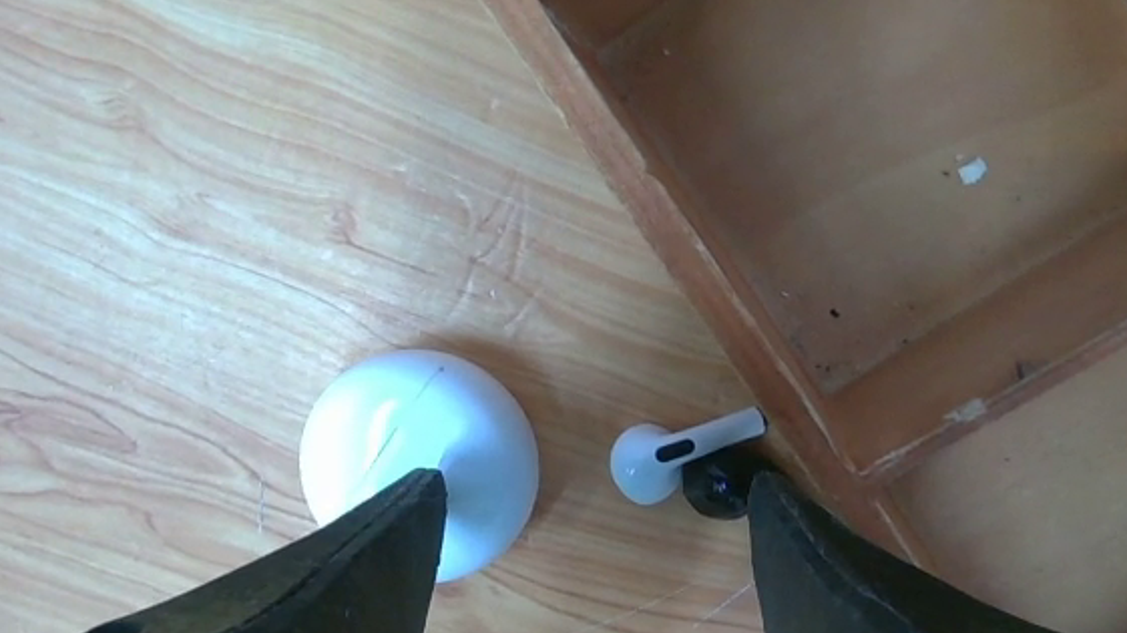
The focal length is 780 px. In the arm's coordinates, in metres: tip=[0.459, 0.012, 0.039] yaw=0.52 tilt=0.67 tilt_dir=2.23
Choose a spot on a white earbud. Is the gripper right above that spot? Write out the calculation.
White earbud: at (645, 463)
Spot straight below the gripper: (604, 470)
Gap right in the picture ≈ 0.009 m
Gap up in the picture ≈ 0.003 m
Picture right, in the arm's axes = (cos(yaw), sin(yaw)) = (cos(0.52), sin(0.52)) = (0.868, 0.497)
Picture up, in the arm's axes = (-sin(yaw), cos(yaw)) = (-0.497, 0.868)
Move = gap right * picture right + gap up * picture up = 0.009 * (0.868, 0.497) + 0.003 * (-0.497, 0.868) = (0.006, 0.007) m
Goal = tip + move = (0.459, 0.012) + (0.006, 0.007) = (0.465, 0.019) m
Distance to move = sqrt(0.006^2 + 0.007^2) = 0.009 m
Lined up (within 0.02 m)? 0.009 < 0.02, so yes
